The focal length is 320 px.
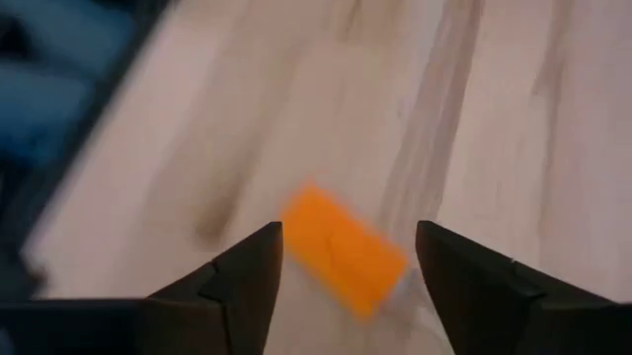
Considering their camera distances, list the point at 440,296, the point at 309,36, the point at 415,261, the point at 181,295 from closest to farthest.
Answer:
the point at 181,295, the point at 440,296, the point at 415,261, the point at 309,36

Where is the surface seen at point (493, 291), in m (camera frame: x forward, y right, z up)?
(0.067, 0.037, -0.024)

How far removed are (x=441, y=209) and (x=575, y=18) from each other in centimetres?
14.2

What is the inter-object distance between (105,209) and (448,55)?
20.8cm

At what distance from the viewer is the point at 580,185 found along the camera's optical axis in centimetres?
15.4

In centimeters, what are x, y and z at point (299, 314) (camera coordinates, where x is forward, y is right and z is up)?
(14.7, -0.8, -6.2)

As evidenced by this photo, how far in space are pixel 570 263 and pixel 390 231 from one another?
0.266 feet

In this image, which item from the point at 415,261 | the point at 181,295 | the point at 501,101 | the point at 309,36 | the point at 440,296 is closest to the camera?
the point at 181,295

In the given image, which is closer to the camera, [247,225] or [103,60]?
[247,225]

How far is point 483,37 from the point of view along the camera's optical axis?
18.3 cm

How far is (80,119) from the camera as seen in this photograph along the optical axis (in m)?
0.187

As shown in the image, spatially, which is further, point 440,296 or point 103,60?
point 103,60

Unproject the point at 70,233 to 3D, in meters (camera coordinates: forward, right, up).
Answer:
(0.168, -0.130, -0.029)

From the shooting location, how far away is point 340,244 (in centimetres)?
14.9

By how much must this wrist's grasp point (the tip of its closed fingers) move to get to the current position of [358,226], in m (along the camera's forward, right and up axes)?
(0.043, 0.009, -0.004)

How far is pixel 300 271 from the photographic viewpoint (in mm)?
151

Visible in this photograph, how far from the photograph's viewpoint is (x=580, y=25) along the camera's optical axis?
18.2 cm

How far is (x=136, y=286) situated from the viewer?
15.7 centimetres

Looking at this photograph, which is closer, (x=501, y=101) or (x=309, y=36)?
(x=501, y=101)

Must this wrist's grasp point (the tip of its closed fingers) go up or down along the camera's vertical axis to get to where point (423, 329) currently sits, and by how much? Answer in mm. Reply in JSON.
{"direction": "down", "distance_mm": 48}

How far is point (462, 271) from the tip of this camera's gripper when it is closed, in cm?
4.0

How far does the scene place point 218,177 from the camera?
172 millimetres

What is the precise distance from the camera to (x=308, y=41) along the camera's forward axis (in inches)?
7.53

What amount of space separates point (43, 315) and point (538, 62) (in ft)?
0.732

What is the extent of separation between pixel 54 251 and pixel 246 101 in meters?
0.128

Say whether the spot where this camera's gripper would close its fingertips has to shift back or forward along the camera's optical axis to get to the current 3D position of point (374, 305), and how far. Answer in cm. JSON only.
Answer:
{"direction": "forward", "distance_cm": 3.5}

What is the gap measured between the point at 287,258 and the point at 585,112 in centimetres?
17.0
